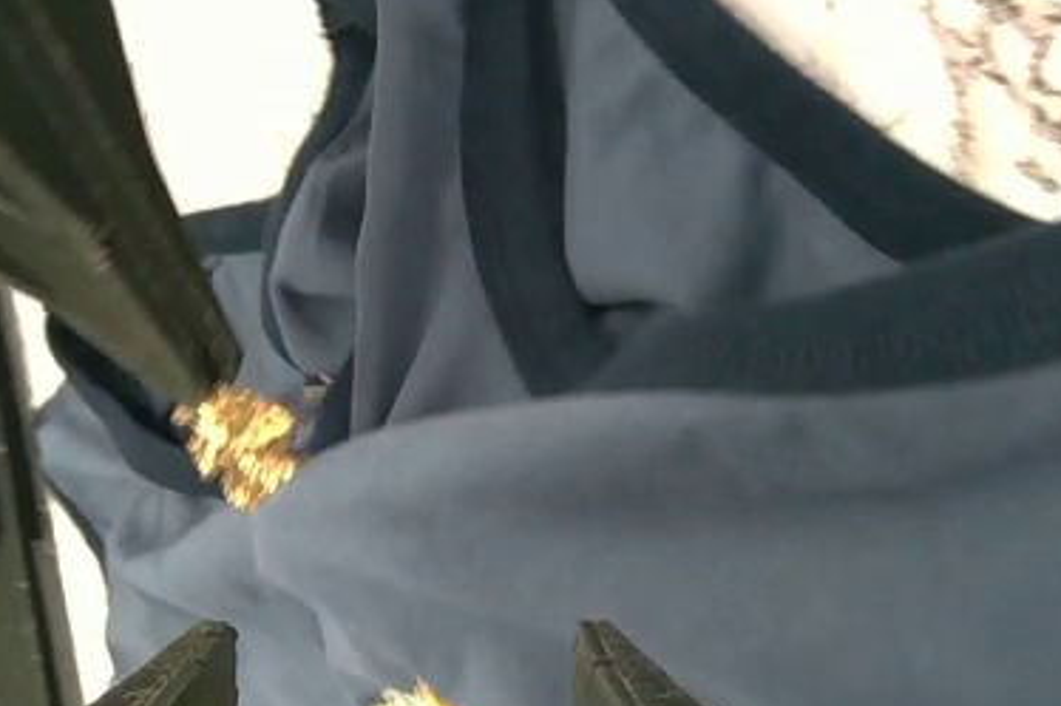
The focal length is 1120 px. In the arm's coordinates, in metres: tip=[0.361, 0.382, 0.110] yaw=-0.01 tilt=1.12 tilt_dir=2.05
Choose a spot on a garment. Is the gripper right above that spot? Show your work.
Garment: at (960, 491)
Going straight down, the gripper lands at: (739, 613)
Error right in the image ≈ 0.050 m
Error up in the image ≈ 0.020 m
Image right, in the arm's axes = (cos(yaw), sin(yaw)) = (cos(-0.01), sin(-0.01)) = (1.000, -0.010)
Image up, in the arm's axes = (-sin(yaw), cos(yaw)) = (0.010, 1.000)
Move = error right × image right + error up × image up = 0.050 × (1.000, -0.010) + 0.020 × (0.010, 1.000) = (0.050, 0.019) m
New position = tip + move = (0.361, 0.382) + (0.050, 0.019) = (0.411, 0.401) m
Length of the move = √(0.050² + 0.019²) = 0.053 m
Lined up (within 0.02 m)? 0.053 ≥ 0.02, so no
